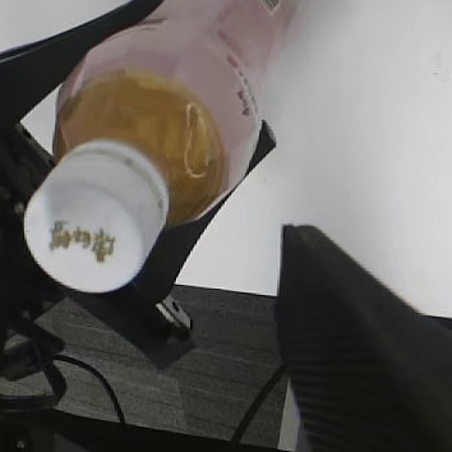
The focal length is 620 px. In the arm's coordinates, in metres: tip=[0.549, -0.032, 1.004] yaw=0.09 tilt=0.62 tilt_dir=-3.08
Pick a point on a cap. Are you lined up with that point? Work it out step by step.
Cap: pixel (96, 217)
Where the gripper would land if lowered vertically: (420, 37)
Error right in the image ≈ -0.016 m
Error up in the image ≈ 0.004 m
Image right, in the arm's axes = (cos(yaw), sin(yaw)) = (cos(0.09), sin(0.09)) = (0.996, 0.090)
Image up, in the arm's axes = (-sin(yaw), cos(yaw)) = (-0.090, 0.996)
Move = error right × image right + error up × image up = -0.016 × (0.996, 0.090) + 0.004 × (-0.090, 0.996) = (-0.016, 0.003) m
Goal = tip + move = (0.549, -0.032) + (-0.016, 0.003) = (0.533, -0.029) m
Length of the move = √((-0.016)² + 0.003²) = 0.016 m
Lined up (within 0.02 m)? 0.016 < 0.02, so yes
